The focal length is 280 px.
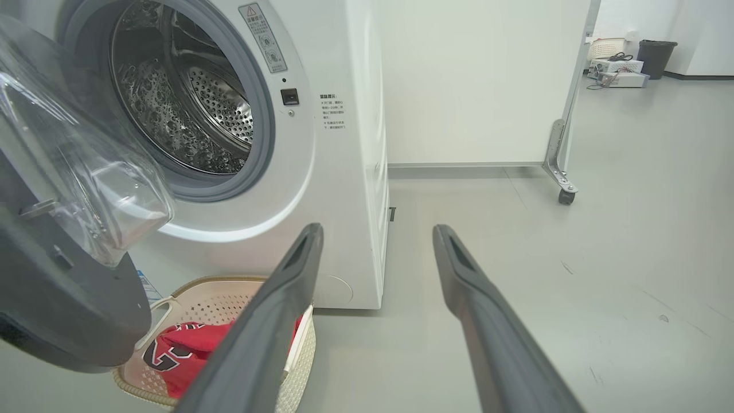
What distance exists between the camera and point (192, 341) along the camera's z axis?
401mm

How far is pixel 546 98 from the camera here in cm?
92.2

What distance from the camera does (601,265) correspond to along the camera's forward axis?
681 mm

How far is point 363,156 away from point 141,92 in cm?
58.1

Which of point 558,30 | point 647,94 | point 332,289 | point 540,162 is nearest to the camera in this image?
point 332,289

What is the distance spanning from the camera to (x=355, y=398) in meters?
0.48

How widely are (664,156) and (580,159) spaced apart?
0.35 meters

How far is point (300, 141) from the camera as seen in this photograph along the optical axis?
16.05 inches

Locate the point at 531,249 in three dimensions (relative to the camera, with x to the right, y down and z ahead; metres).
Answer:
(0.456, 0.043, 0.762)

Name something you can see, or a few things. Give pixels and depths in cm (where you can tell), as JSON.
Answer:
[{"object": "jersey", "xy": [189, 350], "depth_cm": 39.9}, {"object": "door", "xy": [57, 299]}, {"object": "washing machine", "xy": [343, 172], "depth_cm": 41.3}, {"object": "basket", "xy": [229, 283], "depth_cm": 55.9}]

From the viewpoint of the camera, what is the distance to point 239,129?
0.78 meters

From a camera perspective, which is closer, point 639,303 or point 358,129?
point 358,129

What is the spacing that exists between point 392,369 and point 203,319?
394 mm

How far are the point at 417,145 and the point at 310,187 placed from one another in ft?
2.46

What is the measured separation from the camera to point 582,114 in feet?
5.89

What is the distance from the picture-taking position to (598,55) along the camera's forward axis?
113.23 inches

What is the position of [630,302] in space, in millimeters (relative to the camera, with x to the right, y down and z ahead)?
(573, 146, 584)

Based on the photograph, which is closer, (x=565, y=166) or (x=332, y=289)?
(x=332, y=289)
